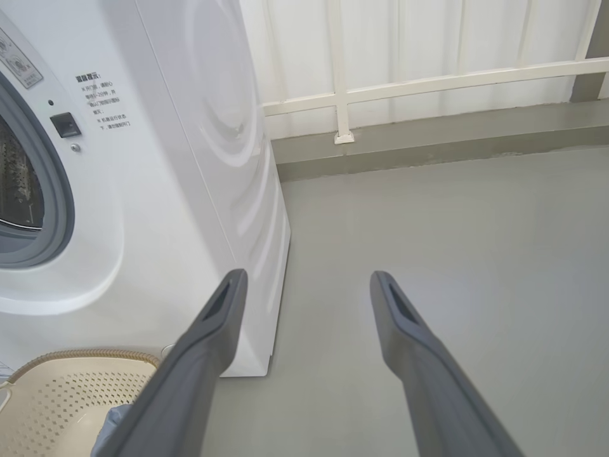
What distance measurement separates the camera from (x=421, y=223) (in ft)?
2.586

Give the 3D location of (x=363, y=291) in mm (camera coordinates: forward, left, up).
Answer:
(645, -121, -129)

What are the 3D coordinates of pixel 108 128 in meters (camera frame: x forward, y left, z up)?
(0.263, 0.169, 0.086)

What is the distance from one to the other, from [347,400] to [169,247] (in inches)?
13.86

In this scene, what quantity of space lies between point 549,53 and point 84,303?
130.6 cm

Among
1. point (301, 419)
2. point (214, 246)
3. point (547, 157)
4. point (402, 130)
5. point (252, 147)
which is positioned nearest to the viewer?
point (214, 246)

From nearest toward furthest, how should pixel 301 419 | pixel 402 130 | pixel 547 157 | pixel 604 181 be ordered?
pixel 301 419
pixel 604 181
pixel 547 157
pixel 402 130

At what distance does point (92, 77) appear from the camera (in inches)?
9.38

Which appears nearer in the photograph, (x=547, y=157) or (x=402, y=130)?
(x=547, y=157)

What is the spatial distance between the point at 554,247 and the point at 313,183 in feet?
2.203

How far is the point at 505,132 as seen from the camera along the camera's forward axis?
95.4cm

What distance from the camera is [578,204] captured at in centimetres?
73.8

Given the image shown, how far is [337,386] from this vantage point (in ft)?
1.633

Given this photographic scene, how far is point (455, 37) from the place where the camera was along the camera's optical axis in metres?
0.915

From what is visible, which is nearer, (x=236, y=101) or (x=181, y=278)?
(x=181, y=278)

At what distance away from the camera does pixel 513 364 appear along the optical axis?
475mm

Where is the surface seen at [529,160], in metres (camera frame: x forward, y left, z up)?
(0.934, -0.675, 0.205)

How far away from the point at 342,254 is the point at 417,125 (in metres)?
0.641

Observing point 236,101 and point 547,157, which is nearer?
point 236,101

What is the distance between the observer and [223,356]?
0.256 ft

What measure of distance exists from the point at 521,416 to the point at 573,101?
111.6 cm

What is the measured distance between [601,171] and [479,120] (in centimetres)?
37.7

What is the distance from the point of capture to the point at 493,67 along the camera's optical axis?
0.955 metres
